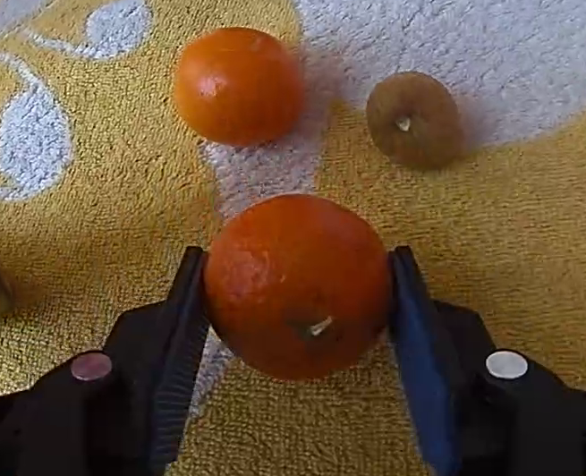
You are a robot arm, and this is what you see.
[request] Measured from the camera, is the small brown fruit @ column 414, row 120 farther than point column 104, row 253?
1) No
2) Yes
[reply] 1
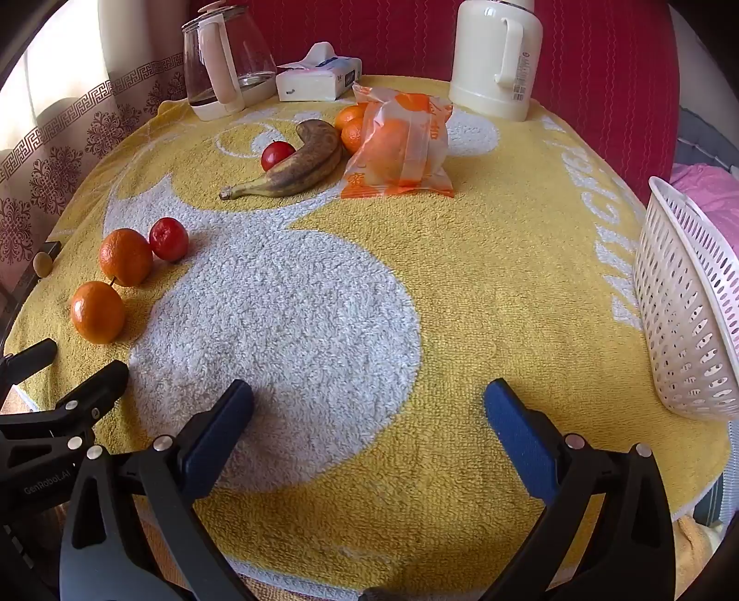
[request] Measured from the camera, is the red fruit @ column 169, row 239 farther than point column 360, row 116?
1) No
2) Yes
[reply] 1
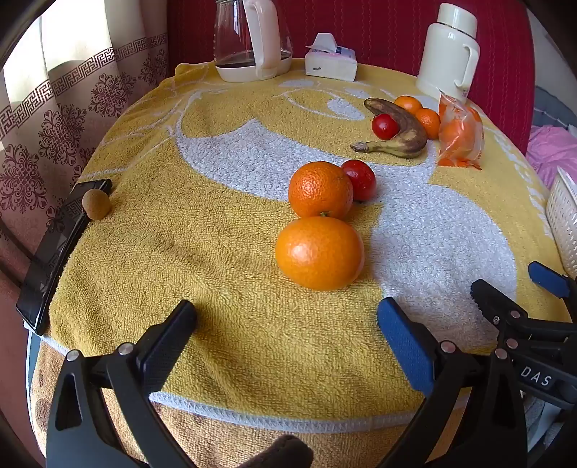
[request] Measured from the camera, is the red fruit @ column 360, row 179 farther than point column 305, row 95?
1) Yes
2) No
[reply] 2
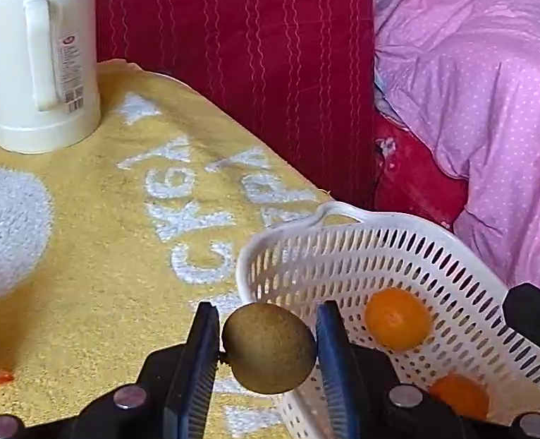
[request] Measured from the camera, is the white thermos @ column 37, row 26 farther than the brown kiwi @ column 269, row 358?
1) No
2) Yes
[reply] 2
